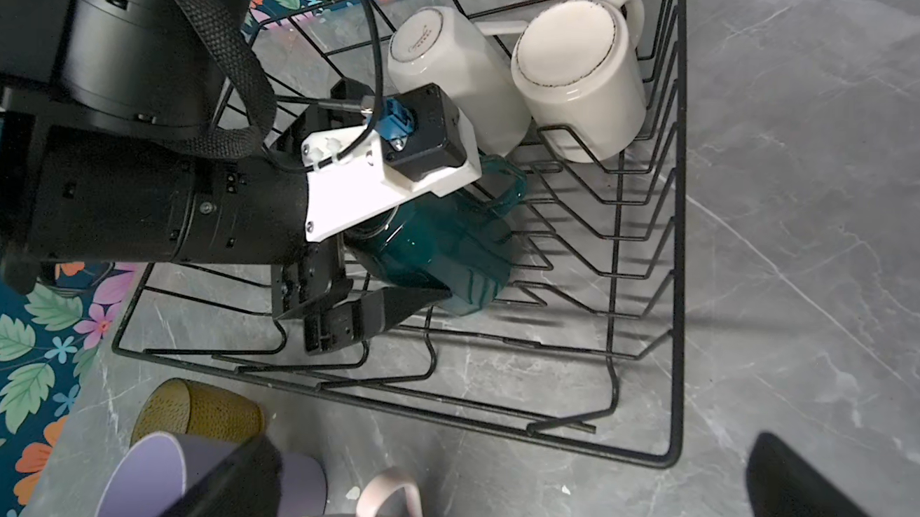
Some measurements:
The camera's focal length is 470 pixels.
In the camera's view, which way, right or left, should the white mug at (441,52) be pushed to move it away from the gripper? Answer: left
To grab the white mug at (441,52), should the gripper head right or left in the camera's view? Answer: left
